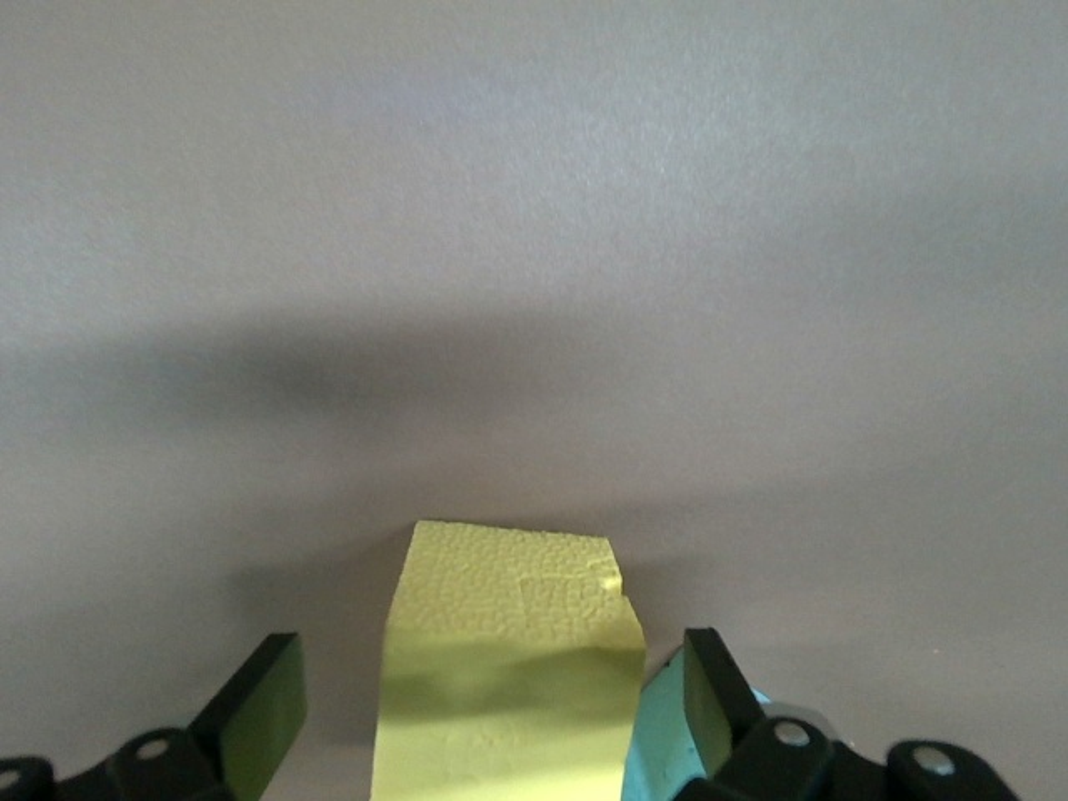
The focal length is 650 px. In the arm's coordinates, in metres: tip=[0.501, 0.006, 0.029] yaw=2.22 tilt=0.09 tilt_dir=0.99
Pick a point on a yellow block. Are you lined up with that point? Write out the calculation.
Yellow block: at (511, 659)
Going straight down, the gripper lands at: (495, 638)
Gap right in the picture ~ 0.005 m
Gap up in the picture ~ 0.011 m (measured in the arm's xy plane; from this camera angle, the point appears below the landing spot)
Picture right, in the arm's axes = (cos(yaw), sin(yaw)) = (cos(2.22), sin(2.22)) = (-0.605, 0.797)
Picture up, in the arm's axes = (-sin(yaw), cos(yaw)) = (-0.797, -0.605)
Move = gap right * picture right + gap up * picture up = 0.005 * (-0.605, 0.797) + 0.011 * (-0.797, -0.605) = (-0.012, -0.003) m
Target = tip + move = (0.501, 0.006) + (-0.012, -0.003) = (0.489, 0.003) m
Distance to move = sqrt((-0.012)**2 + (-0.003)**2) = 0.012 m
Lined up (within 0.02 m)? 0.012 < 0.02, so yes
